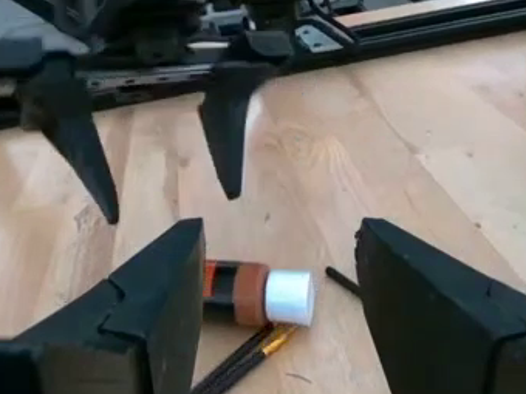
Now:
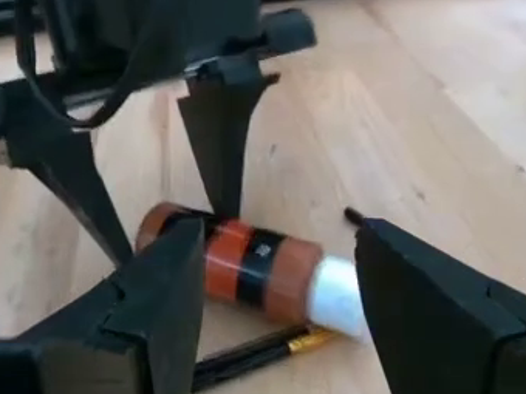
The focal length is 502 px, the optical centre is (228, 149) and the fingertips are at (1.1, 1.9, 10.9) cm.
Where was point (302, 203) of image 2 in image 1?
[291, 263]
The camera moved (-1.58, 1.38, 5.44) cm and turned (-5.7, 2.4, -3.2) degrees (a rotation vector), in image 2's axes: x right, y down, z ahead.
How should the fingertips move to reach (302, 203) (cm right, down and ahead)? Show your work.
Same point in image 1: (291, 263)
Lens distortion: small
Corrected for the turn = (291, 263) rotated by (5.7, -2.4, 3.2) degrees = (264, 214)
Shift in x = 264 - 302 = -38 px
Pixels from centre = 264 - 228 = 36 px
Depth = (focal length * move right - pixels from centre * move ahead) / shift = (502 * (-1.58) - 36 * 5.44) / (-38) = (-793.16 - 195.84) / (-38) = -989 / (-38) = 26.0 cm
Right of the camera = (x - centre x) * depth / focal length = (302 - 228) * 26.0 / 502 = 3.8 cm
Down from the camera = (y - centre y) * depth / focal length = (203 - 149) * 26.0 / 502 = 2.8 cm
Offset = (right, down, depth) - fingertips = (3.8, 2.8, 26.0) - (1.1, 1.9, 10.9) = (2.7, 0.9, 15.1) cm
Between the fingers? no
